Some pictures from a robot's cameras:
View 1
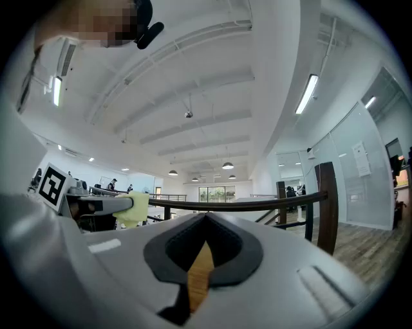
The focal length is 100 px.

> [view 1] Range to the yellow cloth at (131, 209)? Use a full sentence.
Seen from the camera, the yellow cloth at (131, 209) lies at a depth of 0.16 meters.
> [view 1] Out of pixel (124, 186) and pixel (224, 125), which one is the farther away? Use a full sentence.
Of pixel (124, 186) and pixel (224, 125), the one sitting further away is pixel (124, 186).
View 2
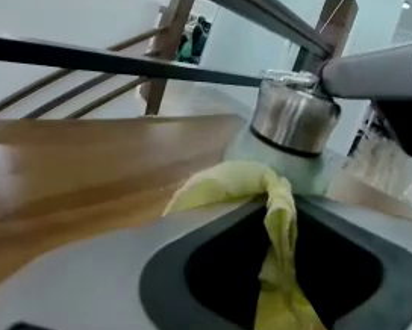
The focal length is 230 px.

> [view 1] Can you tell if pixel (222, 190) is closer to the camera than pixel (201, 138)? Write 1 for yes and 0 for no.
0
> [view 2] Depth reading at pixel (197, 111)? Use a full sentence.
As far as I can tell, pixel (197, 111) is 2.78 meters from the camera.
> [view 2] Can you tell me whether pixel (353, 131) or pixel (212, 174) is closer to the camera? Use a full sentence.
Out of pixel (353, 131) and pixel (212, 174), closest to the camera is pixel (212, 174).
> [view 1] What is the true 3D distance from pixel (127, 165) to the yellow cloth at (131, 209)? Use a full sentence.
The segment joining pixel (127, 165) and the yellow cloth at (131, 209) has a length of 6.18 meters.
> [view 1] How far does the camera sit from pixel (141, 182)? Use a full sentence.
The estimated depth of pixel (141, 182) from the camera is 5.58 meters.
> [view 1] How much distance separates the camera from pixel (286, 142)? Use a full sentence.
The photo places pixel (286, 142) at a depth of 2.99 meters.
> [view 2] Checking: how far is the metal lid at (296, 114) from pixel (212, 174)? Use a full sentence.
Pixel (212, 174) lies at a distance from the metal lid at (296, 114) of about 0.05 meters.
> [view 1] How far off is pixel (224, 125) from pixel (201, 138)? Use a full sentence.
Pixel (201, 138) and pixel (224, 125) sit about 1.35 meters from each other.
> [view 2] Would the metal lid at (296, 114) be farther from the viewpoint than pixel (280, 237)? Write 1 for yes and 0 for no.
1
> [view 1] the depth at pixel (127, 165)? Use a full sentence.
Measured from the camera, pixel (127, 165) is 4.62 meters away.
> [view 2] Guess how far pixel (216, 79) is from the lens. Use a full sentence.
In camera coordinates, pixel (216, 79) has a depth of 0.54 meters.
